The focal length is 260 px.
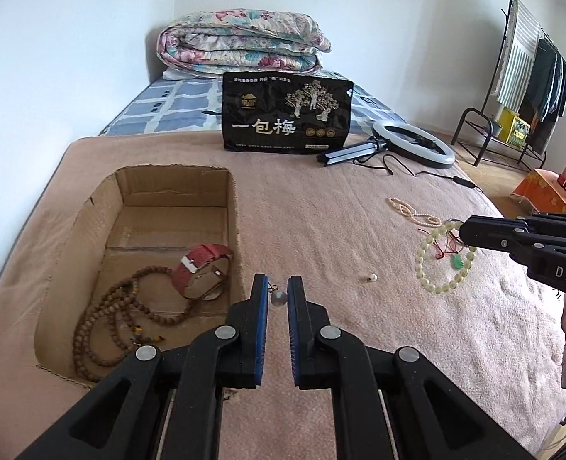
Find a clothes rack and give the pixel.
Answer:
[523, 80]

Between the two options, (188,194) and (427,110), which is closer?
(188,194)

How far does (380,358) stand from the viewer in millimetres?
72

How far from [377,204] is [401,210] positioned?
0.04 meters

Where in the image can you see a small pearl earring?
(278, 296)

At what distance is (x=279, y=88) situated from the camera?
389 mm

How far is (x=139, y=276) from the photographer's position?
0.791ft

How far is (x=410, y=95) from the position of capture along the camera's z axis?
157.3 centimetres

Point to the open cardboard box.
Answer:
(229,204)

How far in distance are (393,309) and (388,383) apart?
22.0cm

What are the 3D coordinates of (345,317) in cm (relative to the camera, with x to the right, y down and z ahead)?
(6.4, 9.0, 24.8)

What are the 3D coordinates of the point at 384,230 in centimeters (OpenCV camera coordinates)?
(14.6, 0.2, 35.2)

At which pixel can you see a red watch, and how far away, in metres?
(202, 271), 0.213 metres

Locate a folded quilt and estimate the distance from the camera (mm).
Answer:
(241, 45), 842 mm

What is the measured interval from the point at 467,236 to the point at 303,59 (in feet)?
3.59

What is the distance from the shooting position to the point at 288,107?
0.41 metres

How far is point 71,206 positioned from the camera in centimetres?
29.4

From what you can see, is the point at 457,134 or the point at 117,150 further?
the point at 457,134

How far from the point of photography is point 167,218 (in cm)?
30.6

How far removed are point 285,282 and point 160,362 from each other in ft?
0.70

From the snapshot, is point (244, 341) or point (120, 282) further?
point (120, 282)

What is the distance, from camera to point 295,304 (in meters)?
0.10

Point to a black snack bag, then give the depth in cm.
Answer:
(286, 113), 41.9 cm
